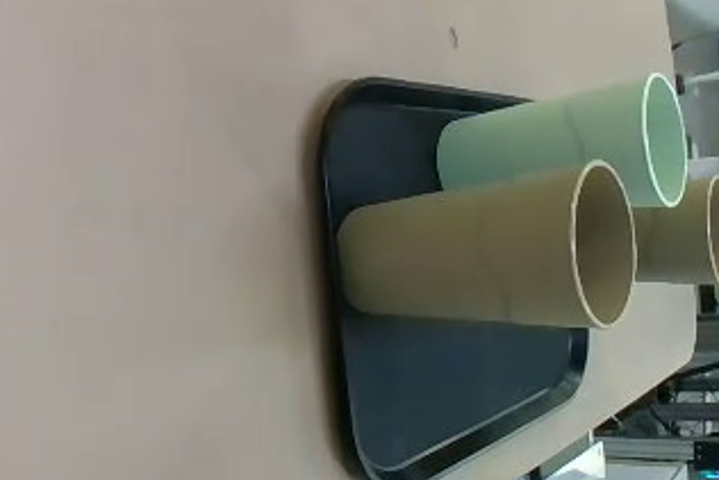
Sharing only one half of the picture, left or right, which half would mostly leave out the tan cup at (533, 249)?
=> Left.
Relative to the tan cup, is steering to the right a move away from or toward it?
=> Toward.
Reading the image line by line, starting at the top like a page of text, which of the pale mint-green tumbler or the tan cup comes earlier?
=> The pale mint-green tumbler.
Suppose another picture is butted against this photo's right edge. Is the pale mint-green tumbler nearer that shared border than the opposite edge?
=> Yes.
